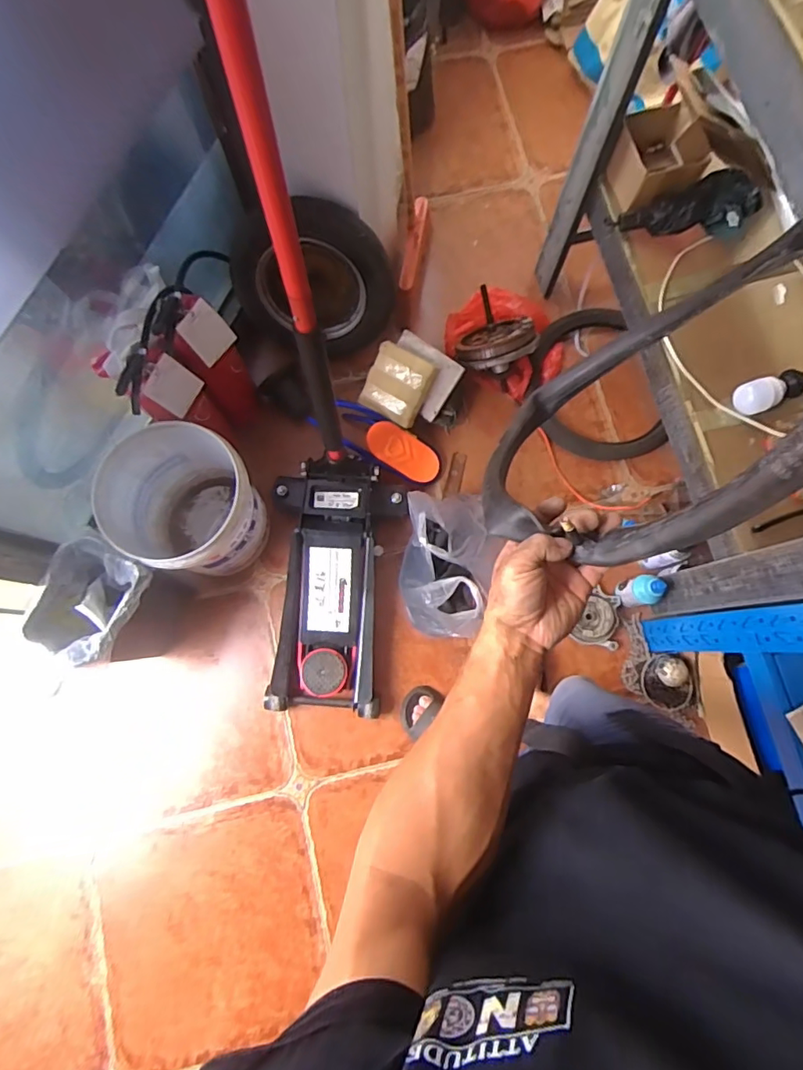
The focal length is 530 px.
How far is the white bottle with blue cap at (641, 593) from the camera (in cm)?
125.8
